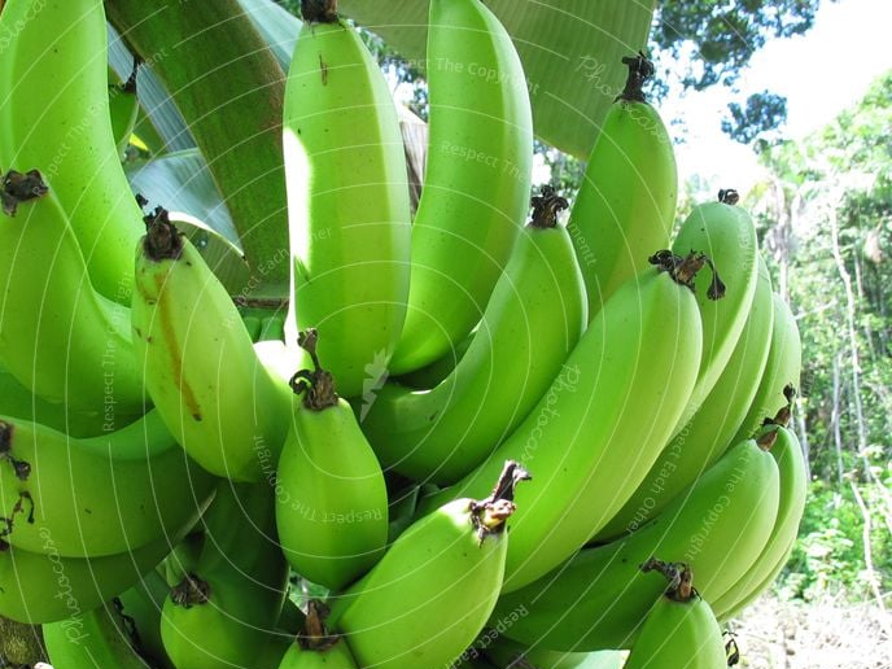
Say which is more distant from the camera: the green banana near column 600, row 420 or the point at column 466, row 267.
The point at column 466, row 267
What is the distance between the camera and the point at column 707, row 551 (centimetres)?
53.5 centimeters
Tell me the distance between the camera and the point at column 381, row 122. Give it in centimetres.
50.1 centimeters
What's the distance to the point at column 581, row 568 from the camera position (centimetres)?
54.3 centimeters
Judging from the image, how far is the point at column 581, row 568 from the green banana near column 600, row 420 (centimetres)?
8.8 centimeters
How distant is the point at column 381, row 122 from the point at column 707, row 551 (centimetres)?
19.3 centimeters
